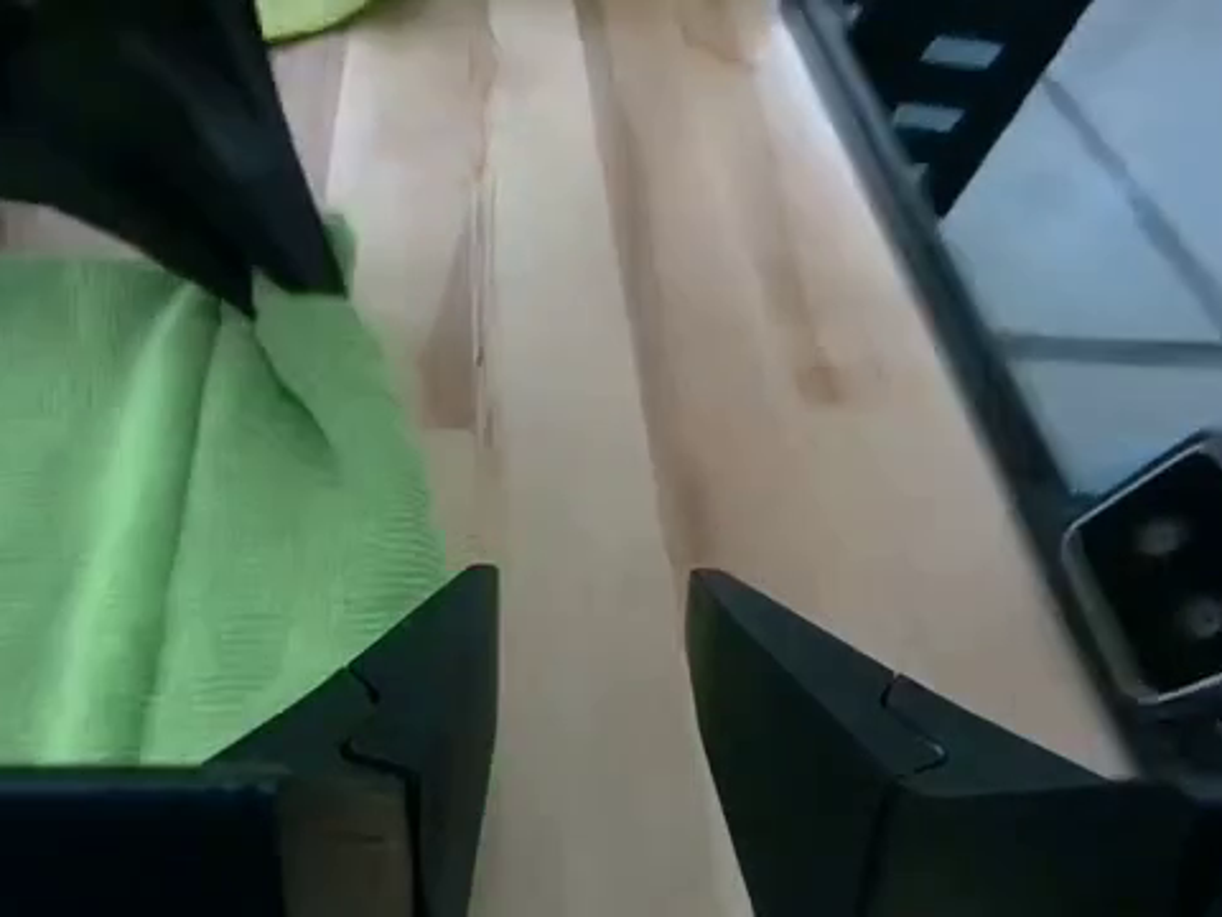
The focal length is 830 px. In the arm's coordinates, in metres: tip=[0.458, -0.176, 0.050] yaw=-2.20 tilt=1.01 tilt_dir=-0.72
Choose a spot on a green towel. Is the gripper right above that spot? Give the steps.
Green towel: at (72, 505)
Going straight down, the gripper lands at: (546, 761)
Gap right in the picture ≈ -0.100 m
Gap up in the picture ≈ 0.045 m
Picture right, in the arm's axes = (cos(yaw), sin(yaw)) = (cos(-2.20), sin(-2.20)) = (-0.589, -0.808)
Picture up, in the arm's axes = (-sin(yaw), cos(yaw)) = (0.808, -0.589)
Move = gap right × picture right + gap up × picture up = -0.100 × (-0.589, -0.808) + 0.045 × (0.808, -0.589) = (0.095, 0.054) m
Goal = tip + move = (0.458, -0.176) + (0.095, 0.054) = (0.553, -0.122) m
Distance to move = √(0.095² + 0.054²) = 0.109 m
Lined up (within 0.02 m)? 0.109 ≥ 0.02, so no
